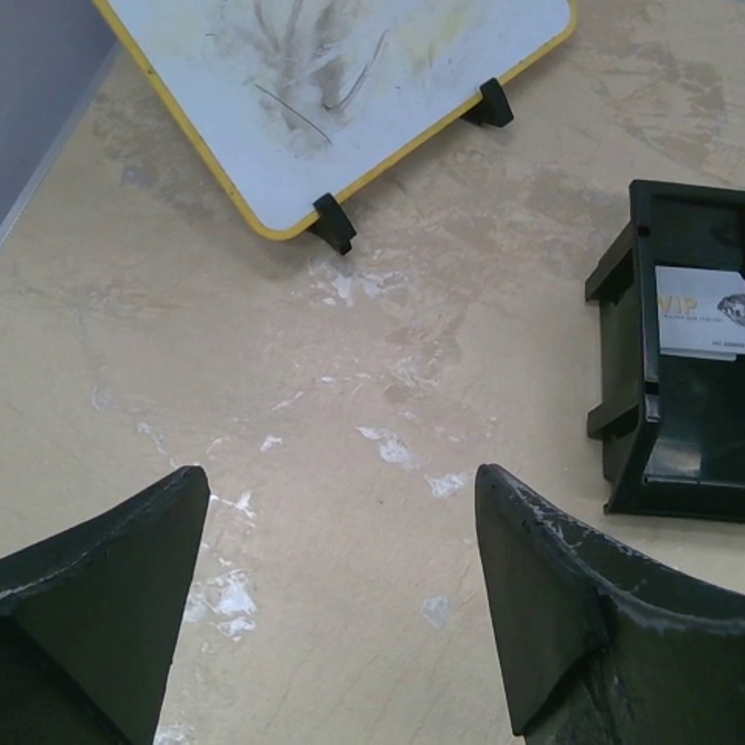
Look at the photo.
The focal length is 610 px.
Query: Ignoring left-right and up-down, how far ahead of the fingers along the tool axis is the pale VIP card at (703, 306)?
[a] 18.0 in
[b] 12.2 in
[c] 8.3 in
Result: [c]
Query: Along the tool's pointing axis, how far past the tip is the yellow-rimmed whiteboard at (300, 97)?
[a] 5.5 in
[b] 2.7 in
[c] 11.5 in
[d] 23.9 in
Result: [c]
